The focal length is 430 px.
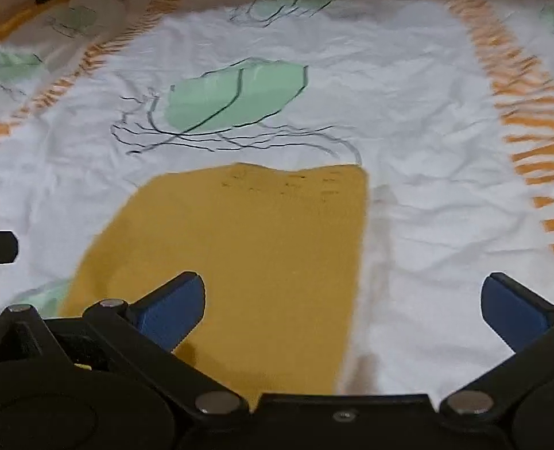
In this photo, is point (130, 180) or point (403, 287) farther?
point (130, 180)

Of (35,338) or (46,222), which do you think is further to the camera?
(46,222)

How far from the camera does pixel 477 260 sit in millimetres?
271

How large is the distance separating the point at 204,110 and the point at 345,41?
10.58 inches

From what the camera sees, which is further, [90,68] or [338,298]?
[90,68]

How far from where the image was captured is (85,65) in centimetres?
79.6

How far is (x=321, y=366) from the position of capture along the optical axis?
214mm

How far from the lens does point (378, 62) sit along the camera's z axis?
0.562 m

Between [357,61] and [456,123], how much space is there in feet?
0.693

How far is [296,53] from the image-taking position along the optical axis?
0.647m

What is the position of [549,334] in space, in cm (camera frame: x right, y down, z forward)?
(5.2, 2.3, 6.9)

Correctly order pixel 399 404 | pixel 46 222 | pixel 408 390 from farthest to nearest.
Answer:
pixel 46 222 → pixel 408 390 → pixel 399 404

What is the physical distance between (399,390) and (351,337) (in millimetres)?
40

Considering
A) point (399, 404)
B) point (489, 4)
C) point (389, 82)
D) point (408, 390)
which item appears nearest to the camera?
point (399, 404)

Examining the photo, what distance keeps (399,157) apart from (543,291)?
192mm

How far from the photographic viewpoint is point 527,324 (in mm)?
89

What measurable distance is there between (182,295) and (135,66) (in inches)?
28.93

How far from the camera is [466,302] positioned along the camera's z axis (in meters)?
0.245

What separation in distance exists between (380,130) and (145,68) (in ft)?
1.647

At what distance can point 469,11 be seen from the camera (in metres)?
0.708

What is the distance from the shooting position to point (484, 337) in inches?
8.72

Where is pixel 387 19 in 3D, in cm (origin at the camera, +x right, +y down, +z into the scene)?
(19.9, -38.4, 71.9)

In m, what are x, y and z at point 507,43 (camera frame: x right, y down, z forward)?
(0.363, -0.288, 0.567)
